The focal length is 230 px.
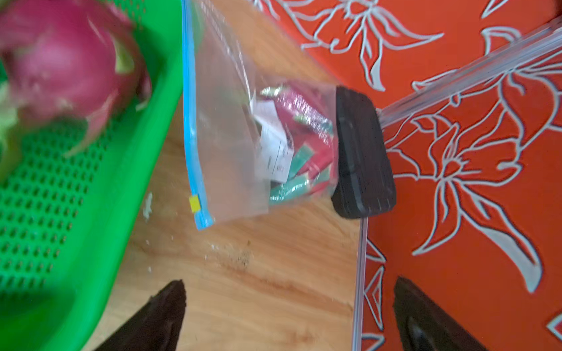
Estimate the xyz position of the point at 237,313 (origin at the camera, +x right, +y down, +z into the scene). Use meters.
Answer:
(-0.057, 0.170, 0.308)

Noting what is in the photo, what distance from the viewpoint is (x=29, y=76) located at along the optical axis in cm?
18.5

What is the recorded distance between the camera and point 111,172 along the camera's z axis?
0.853 feet

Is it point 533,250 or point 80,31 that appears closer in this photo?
point 80,31

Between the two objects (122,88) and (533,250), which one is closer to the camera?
(122,88)

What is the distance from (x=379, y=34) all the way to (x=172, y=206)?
1.684ft

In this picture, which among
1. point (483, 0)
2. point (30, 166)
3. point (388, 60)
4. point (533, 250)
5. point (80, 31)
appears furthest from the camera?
point (388, 60)

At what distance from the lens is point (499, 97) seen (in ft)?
1.390

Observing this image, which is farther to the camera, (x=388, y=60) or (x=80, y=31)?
(x=388, y=60)

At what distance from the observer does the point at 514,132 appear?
38.2 cm

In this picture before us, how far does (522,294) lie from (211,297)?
0.430 meters

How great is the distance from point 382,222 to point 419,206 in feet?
0.309

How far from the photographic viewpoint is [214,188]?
22.6cm

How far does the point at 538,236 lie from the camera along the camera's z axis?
31.5 centimetres

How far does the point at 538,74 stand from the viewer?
38.0 centimetres

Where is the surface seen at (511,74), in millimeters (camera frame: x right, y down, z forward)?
(459, -187, 418)

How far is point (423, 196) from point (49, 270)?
591mm

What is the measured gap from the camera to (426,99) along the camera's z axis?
55.0 centimetres

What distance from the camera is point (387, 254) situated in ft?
1.655

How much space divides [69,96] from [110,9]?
0.303 feet

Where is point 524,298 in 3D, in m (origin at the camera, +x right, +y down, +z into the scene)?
(0.342, 0.160, 0.309)

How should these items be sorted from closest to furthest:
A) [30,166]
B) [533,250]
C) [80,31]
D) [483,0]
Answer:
[80,31], [30,166], [533,250], [483,0]

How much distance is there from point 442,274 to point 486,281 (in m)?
0.065
